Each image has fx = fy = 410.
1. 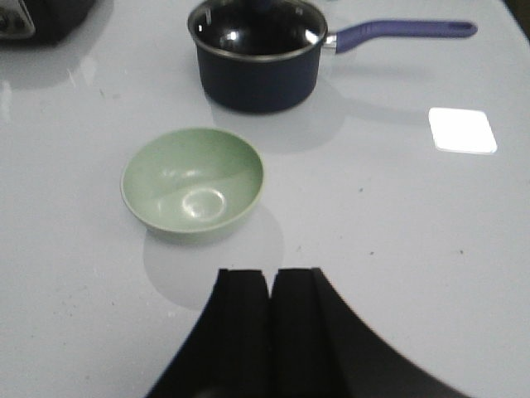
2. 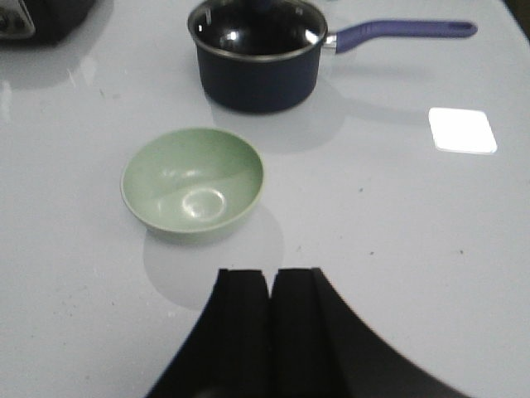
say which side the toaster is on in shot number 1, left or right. Left.
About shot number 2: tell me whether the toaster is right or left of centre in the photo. Left.
